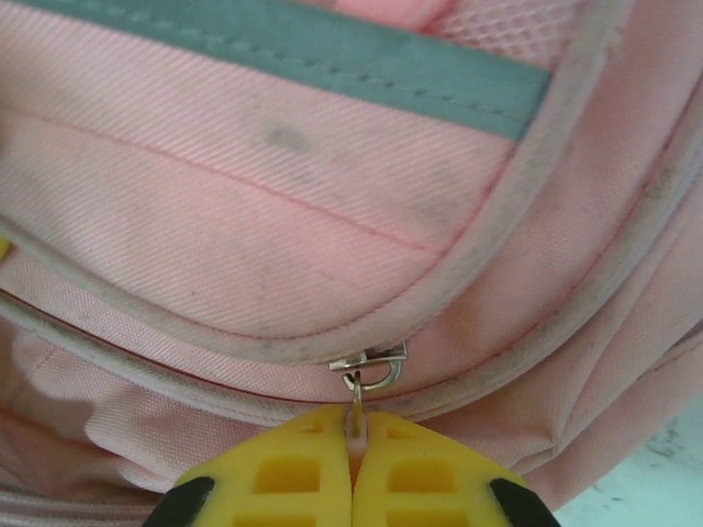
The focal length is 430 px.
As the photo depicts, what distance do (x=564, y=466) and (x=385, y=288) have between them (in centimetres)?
7.8

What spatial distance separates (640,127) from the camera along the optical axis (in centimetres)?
7.8

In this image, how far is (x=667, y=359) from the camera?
107 mm

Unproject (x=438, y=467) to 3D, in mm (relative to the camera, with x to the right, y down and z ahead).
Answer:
(14, 33, 70)

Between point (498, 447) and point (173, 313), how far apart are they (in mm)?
80

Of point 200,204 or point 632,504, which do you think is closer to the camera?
point 200,204

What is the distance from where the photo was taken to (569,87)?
0.220ft

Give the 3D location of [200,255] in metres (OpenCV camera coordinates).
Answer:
(-0.030, -0.002, 0.083)

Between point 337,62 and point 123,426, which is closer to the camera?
point 337,62

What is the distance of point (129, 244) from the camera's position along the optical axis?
84mm

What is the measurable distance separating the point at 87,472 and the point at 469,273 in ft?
0.376

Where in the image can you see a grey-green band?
[330,55]

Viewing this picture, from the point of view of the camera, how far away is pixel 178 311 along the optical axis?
0.089 metres

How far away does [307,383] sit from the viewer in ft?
0.314

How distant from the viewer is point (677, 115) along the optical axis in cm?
7.7

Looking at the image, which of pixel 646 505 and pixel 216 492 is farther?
pixel 646 505

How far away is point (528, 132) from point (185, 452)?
103 mm

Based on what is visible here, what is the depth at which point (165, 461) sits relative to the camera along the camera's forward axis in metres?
0.104
